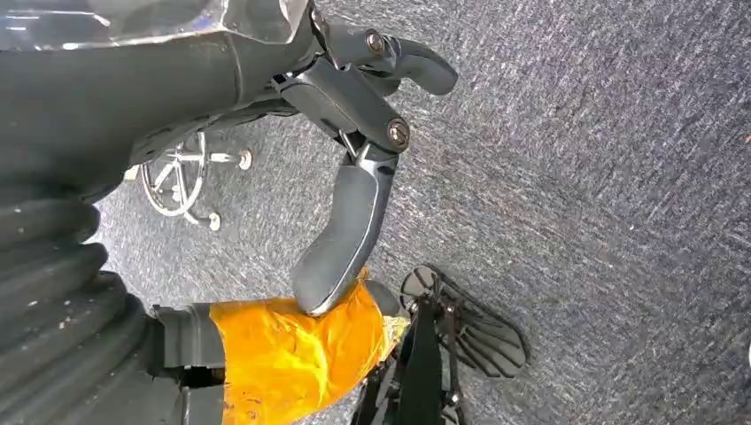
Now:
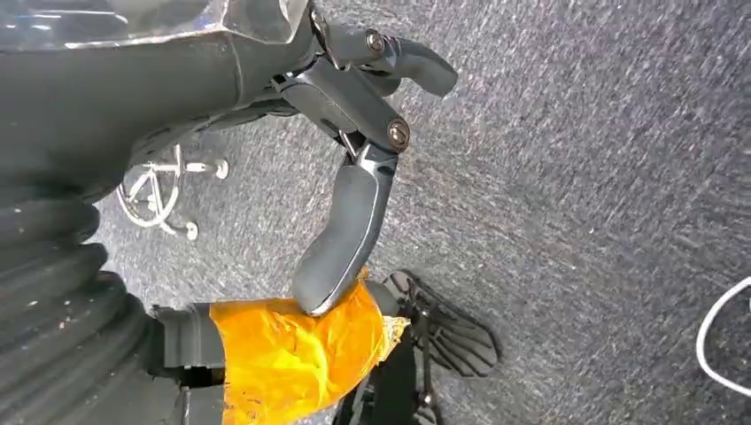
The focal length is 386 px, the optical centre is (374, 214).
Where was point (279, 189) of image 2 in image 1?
[302, 180]
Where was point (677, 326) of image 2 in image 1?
[726, 331]
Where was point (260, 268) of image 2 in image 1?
[281, 260]
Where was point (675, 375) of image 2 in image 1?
[722, 385]
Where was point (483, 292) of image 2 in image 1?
[511, 290]
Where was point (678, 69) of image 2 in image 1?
[735, 54]
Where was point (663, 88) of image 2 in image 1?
[717, 74]
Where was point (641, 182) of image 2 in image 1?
[689, 176]
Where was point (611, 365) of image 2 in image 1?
[650, 371]
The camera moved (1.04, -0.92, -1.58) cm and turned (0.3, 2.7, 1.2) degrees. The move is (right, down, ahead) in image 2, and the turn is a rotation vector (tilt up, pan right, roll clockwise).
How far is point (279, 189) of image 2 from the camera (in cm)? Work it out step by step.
Same point in image 1: (302, 180)
Lens distortion: small
Corrected for the turn = (302, 180) rotated by (-0.3, -2.7, -1.2) degrees = (282, 183)
Parallax in y = 183 - 189 = -6 px, too small to triangulate
Depth by eye: about 81.5 cm
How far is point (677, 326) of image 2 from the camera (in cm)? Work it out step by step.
Same point in image 1: (726, 331)
Lens distortion: small
Corrected for the turn = (726, 331) rotated by (-0.3, -2.7, -1.2) degrees = (697, 322)
Parallax in x = 697 - 677 = 20 px
Pixels from centre = 697 - 374 = 323 px
Depth = (focal length * move right - pixels from centre * move ahead) / parallax = (386 * 1.04 - 323 * (-1.58)) / 20 = (401.44 - (-510.34)) / 20 = 911.78 / 20 = 45.6 cm
